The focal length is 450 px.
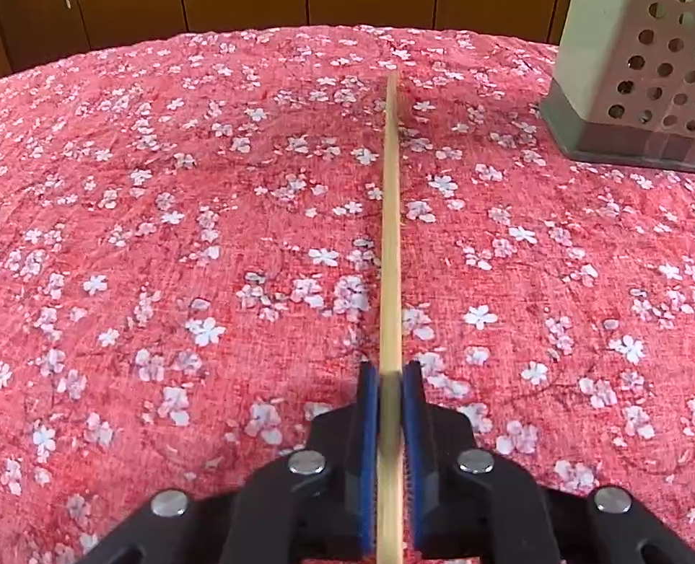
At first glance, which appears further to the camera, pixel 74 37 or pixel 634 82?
pixel 74 37

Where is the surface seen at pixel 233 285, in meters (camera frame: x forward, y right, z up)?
(0.159, -0.042, -0.001)

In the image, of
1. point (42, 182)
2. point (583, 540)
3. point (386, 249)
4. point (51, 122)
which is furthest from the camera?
point (51, 122)

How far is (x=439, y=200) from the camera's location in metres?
0.183

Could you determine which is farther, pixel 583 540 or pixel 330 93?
pixel 330 93

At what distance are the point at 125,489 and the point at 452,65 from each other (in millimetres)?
284

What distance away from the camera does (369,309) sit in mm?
151

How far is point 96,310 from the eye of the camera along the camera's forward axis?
6.02 inches

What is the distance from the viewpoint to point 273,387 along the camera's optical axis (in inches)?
5.29

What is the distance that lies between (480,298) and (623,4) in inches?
5.55

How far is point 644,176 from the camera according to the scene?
0.640ft

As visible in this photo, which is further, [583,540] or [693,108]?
[693,108]

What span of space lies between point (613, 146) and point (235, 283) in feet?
0.645

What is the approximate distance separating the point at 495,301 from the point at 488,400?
3.8 centimetres

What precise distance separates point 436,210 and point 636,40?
0.123 metres

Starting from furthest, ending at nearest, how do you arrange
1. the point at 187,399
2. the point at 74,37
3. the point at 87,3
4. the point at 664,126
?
the point at 74,37, the point at 87,3, the point at 664,126, the point at 187,399

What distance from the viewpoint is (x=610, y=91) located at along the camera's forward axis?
169 millimetres

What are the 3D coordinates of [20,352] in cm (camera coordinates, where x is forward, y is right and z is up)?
(14.1, -13.2, -2.9)

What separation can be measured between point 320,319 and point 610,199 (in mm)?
148

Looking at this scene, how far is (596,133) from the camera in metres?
0.190

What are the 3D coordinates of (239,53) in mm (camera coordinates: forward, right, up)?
(277, -79, 159)

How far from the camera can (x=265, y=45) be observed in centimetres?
28.6

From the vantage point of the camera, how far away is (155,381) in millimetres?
136
